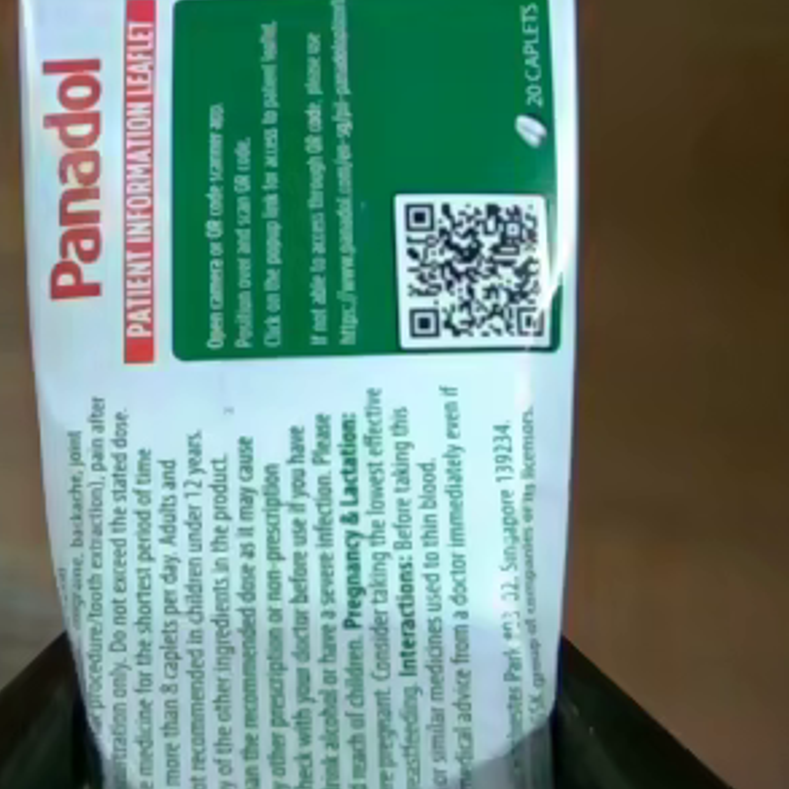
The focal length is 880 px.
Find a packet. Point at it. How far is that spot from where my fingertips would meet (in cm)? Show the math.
Where the fingertips would meet: pixel (331, 657), depth ≈ 9.5 cm
Packet: pixel (302, 133), depth ≈ 7.5 cm
Forward = object depth − fingertip depth = 7.5 − 9.5 = -2.0 cm
Right of the fingertips ≈ -0.2 cm
Down from the fingertips ≈ -5.2 cm
Distance = √(forward² + right² + down²) = √((-2.0)² + (-0.2)² + (-5.2)²) = 5.6 cm
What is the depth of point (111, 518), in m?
0.076
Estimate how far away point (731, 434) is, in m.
0.392
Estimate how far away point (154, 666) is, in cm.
7.6
